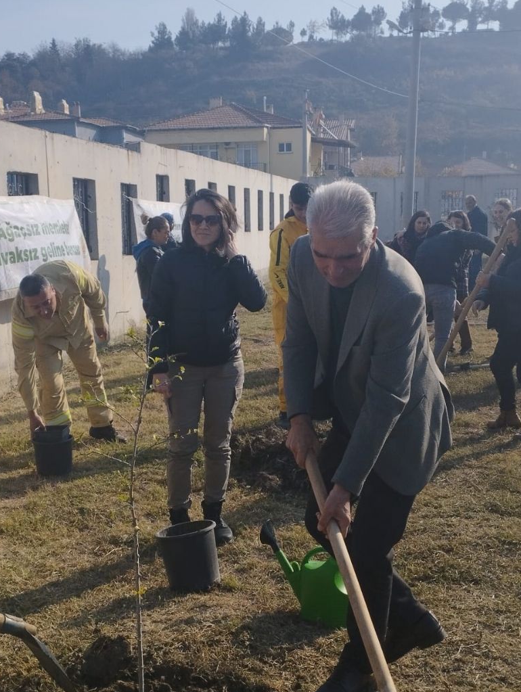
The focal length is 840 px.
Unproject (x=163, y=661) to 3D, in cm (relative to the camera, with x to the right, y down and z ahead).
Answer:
(-38, 125, 328)

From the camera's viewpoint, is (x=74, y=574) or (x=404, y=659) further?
(x=74, y=574)

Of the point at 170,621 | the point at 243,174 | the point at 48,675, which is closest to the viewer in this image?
the point at 48,675

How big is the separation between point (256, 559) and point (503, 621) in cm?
138

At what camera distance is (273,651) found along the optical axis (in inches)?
141

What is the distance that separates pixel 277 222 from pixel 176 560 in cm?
2645

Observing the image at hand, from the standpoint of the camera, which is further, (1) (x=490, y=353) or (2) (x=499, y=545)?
(1) (x=490, y=353)

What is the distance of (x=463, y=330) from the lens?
10.9 meters

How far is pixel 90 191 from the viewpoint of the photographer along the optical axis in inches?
483

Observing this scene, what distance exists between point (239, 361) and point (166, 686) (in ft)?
6.57

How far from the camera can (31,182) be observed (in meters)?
10.4

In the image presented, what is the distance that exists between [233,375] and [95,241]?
26.9 feet

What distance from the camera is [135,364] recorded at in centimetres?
1054

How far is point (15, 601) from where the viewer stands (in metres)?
4.13

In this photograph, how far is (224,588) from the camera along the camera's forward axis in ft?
14.0

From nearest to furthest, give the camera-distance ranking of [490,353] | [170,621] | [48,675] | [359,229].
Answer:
[359,229]
[48,675]
[170,621]
[490,353]

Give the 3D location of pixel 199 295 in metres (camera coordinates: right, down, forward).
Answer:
(-0.32, -0.26, 4.43)

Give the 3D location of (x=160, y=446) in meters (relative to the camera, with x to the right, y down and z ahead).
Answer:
(-0.82, 0.83, 6.85)

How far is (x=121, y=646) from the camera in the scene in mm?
3270

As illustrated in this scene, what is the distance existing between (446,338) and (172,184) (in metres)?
9.17

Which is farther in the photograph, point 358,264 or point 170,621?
point 170,621

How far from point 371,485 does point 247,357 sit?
8.21 meters

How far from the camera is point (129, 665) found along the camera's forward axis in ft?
10.6
